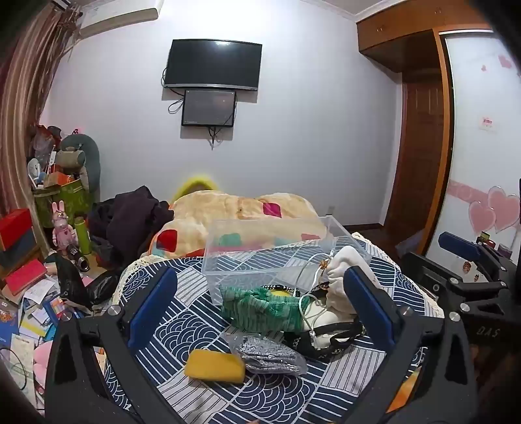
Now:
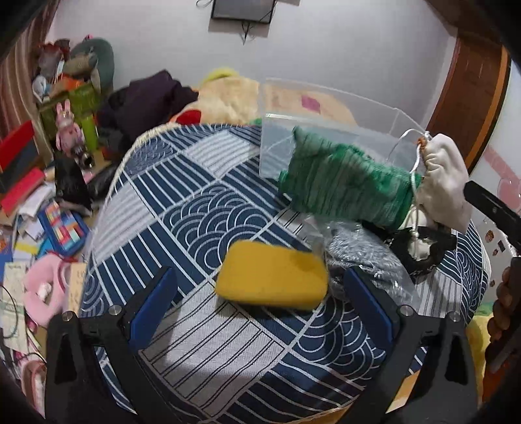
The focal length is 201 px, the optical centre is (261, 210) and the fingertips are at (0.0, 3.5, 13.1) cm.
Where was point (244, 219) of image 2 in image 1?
[203, 334]
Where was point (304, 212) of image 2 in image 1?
[240, 327]
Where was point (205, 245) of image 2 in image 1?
[181, 349]
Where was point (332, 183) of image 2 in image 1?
[247, 314]
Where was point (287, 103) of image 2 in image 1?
[243, 228]
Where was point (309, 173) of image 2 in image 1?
[234, 308]
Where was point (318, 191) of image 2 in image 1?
[242, 317]
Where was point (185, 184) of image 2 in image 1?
[166, 312]
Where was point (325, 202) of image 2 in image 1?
[249, 322]
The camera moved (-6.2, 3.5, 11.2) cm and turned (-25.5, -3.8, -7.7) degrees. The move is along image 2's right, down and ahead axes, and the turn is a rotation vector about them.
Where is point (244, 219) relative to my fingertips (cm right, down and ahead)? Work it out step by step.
In image 1: (203, 334)
Lens distortion: too large to triangulate
Depth ~ 16.7 cm
Right of the camera = (x - centre x) * depth / focal length = (244 - 261) * 16.7 / 201 = -1.4 cm
Down from the camera = (y - centre y) * depth / focal length = (219 - 210) * 16.7 / 201 = 0.7 cm
From the fingertips = (right, down, depth) - fingertips = (-1.4, 0.7, 16.7) - (0.0, 3.5, 13.1) = (-1.4, -2.8, 3.6) cm
Would closing now pinch that exact spot? no
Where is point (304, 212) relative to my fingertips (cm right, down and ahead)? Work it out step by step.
In image 1: (240, 327)
Lens distortion: too large to triangulate
Depth ~ 17.3 cm
Right of the camera = (x - centre x) * depth / focal length = (304 - 261) * 17.3 / 201 = 3.7 cm
Down from the camera = (y - centre y) * depth / focal length = (212 - 210) * 17.3 / 201 = 0.2 cm
From the fingertips = (right, down, depth) - fingertips = (3.7, 0.2, 17.3) - (0.0, 3.5, 13.1) = (3.7, -3.3, 4.2) cm
Would closing now pinch that exact spot? no
